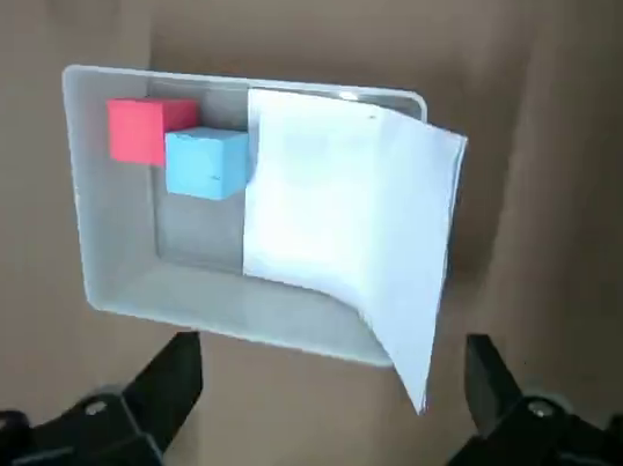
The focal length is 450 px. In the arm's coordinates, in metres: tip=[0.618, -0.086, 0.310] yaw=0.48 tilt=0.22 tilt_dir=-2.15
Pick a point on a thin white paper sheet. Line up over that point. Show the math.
Thin white paper sheet: at (323, 199)
Going straight down, the gripper lands at: (404, 196)
Offset right in the picture ≈ -0.095 m
Offset up in the picture ≈ -0.029 m
Picture right, in the arm's axes = (cos(yaw), sin(yaw)) = (cos(0.48), sin(0.48)) = (0.887, 0.462)
Picture up, in the arm's axes = (-sin(yaw), cos(yaw)) = (-0.462, 0.887)
Move = offset right × picture right + offset up × picture up = -0.095 × (0.887, 0.462) + (-0.029) × (-0.462, 0.887) = (-0.071, -0.070) m
Goal = tip + move = (0.618, -0.086) + (-0.071, -0.070) = (0.547, -0.156) m
Distance to move = √((-0.071)² + (-0.070)²) = 0.100 m
Already lined up (within 0.02 m)? 0.100 ≥ 0.02, so no
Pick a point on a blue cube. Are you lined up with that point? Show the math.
Blue cube: at (206, 162)
Going straight down, the gripper lands at: (404, 196)
Offset right in the picture ≈ -0.193 m
Offset up in the picture ≈ 0.017 m
Picture right, in the arm's axes = (cos(yaw), sin(yaw)) = (cos(0.48), sin(0.48)) = (0.887, 0.462)
Picture up, in the arm's axes = (-sin(yaw), cos(yaw)) = (-0.462, 0.887)
Move = offset right × picture right + offset up × picture up = -0.193 × (0.887, 0.462) + 0.017 × (-0.462, 0.887) = (-0.179, -0.074) m
Goal = tip + move = (0.618, -0.086) + (-0.179, -0.074) = (0.439, -0.160) m
Distance to move = √((-0.179)² + (-0.074)²) = 0.194 m
Lined up (within 0.02 m)? 0.194 ≥ 0.02, so no
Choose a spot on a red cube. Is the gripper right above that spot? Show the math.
Red cube: at (149, 130)
Going straight down, the gripper lands at: (404, 196)
Offset right in the picture ≈ -0.251 m
Offset up in the picture ≈ 0.047 m
Picture right, in the arm's axes = (cos(yaw), sin(yaw)) = (cos(0.48), sin(0.48)) = (0.887, 0.462)
Picture up, in the arm's axes = (-sin(yaw), cos(yaw)) = (-0.462, 0.887)
Move = offset right × picture right + offset up × picture up = -0.251 × (0.887, 0.462) + 0.047 × (-0.462, 0.887) = (-0.244, -0.074) m
Goal = tip + move = (0.618, -0.086) + (-0.244, -0.074) = (0.374, -0.160) m
Distance to move = √((-0.244)² + (-0.074)²) = 0.255 m
Lined up (within 0.02 m)? 0.255 ≥ 0.02, so no
